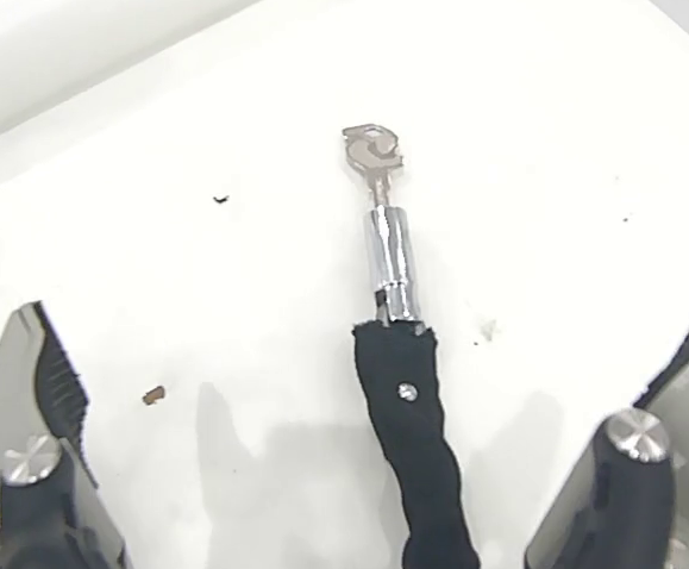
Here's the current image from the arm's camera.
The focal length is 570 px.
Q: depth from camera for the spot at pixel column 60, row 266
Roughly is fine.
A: 10 inches.
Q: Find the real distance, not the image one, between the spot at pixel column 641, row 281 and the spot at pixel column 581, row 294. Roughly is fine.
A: 1 inch.
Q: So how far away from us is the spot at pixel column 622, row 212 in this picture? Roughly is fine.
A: 10 inches.
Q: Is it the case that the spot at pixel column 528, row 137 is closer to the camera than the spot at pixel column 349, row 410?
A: No.
